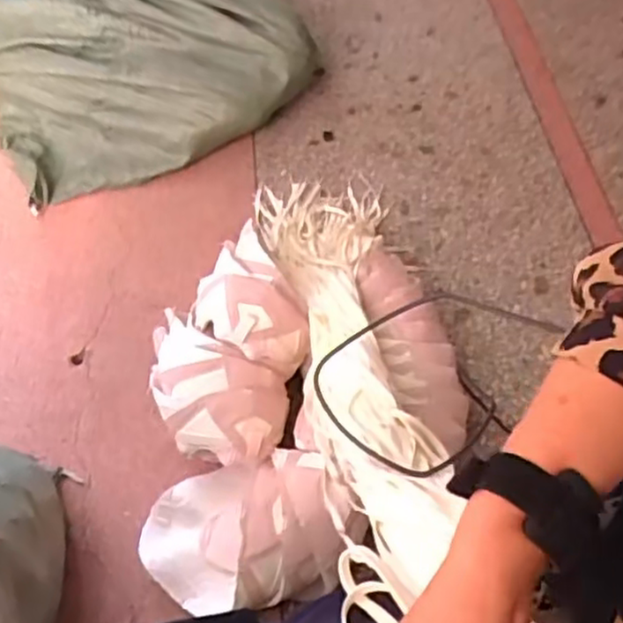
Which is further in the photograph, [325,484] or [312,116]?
[312,116]

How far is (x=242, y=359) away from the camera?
85.2cm

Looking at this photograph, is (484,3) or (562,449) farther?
(484,3)

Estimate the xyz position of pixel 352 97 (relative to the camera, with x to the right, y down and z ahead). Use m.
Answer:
(0.083, -0.428, 1.368)

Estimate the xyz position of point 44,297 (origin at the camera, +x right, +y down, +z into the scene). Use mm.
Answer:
(-423, -23, 1096)

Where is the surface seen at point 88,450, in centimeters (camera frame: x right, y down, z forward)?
(-30.6, 19.1, 95.8)

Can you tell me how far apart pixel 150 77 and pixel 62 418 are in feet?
1.901

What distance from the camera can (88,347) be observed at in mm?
1051

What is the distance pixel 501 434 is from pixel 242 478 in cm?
36.4

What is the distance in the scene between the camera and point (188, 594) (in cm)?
81.7

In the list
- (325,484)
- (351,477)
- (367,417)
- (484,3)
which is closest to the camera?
(351,477)

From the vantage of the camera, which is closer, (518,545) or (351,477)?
(518,545)

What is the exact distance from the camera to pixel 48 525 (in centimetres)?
75.8

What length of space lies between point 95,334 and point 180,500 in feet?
1.054

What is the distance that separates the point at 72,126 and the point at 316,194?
0.468 meters

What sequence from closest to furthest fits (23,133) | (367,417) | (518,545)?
(518,545) → (367,417) → (23,133)

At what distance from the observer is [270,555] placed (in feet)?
2.515

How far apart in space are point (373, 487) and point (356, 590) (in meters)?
0.152

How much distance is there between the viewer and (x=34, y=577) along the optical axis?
0.685m

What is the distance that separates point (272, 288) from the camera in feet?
2.886

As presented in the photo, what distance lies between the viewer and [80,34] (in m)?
1.223

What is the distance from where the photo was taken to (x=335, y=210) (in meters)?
1.169

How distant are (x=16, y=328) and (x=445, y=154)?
2.592ft
